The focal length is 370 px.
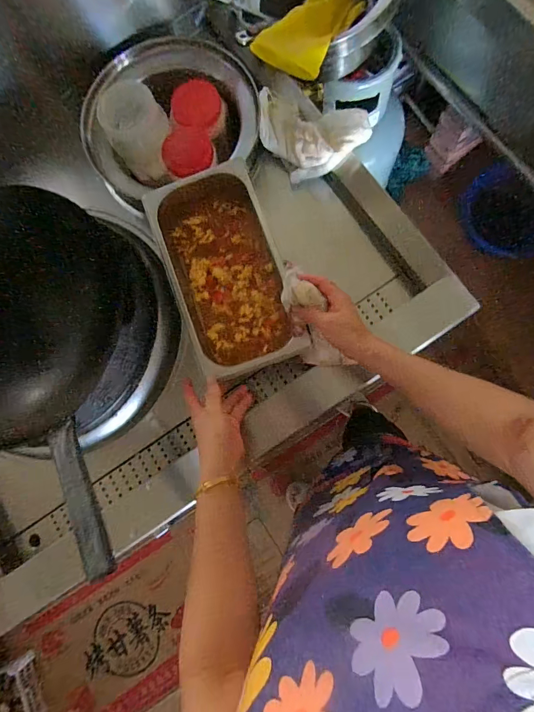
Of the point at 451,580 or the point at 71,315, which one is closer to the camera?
the point at 451,580

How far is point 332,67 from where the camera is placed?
0.787 metres

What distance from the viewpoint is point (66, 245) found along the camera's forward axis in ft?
1.961

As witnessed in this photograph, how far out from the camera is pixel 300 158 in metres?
0.647

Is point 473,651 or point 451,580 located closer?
point 473,651

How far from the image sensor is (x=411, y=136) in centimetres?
144.9

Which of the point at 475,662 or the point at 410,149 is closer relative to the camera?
the point at 475,662

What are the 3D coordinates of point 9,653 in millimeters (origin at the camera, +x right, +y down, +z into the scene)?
(-927, 1070, 1316)

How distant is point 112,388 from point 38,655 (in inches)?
54.84

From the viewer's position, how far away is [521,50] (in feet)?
2.571

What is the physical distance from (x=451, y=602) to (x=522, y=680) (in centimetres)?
4.6

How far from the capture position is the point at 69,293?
61.1 cm

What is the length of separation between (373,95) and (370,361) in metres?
0.692

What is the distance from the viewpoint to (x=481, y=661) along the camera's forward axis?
17.1 centimetres

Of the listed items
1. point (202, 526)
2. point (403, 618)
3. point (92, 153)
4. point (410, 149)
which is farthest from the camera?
point (410, 149)

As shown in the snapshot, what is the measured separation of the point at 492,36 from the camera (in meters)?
0.817

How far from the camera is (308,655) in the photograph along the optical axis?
9.47 inches

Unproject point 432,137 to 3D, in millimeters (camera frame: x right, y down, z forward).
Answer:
(636, -838, 1404)

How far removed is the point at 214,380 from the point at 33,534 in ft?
1.578

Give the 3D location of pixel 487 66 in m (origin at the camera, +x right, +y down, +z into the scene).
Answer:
(0.519, -0.679, 0.858)

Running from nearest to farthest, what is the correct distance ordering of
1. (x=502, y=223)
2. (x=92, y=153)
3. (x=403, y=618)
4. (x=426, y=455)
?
(x=403, y=618) < (x=426, y=455) < (x=92, y=153) < (x=502, y=223)

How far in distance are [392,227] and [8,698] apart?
1.882m

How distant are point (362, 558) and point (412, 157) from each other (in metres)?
1.639
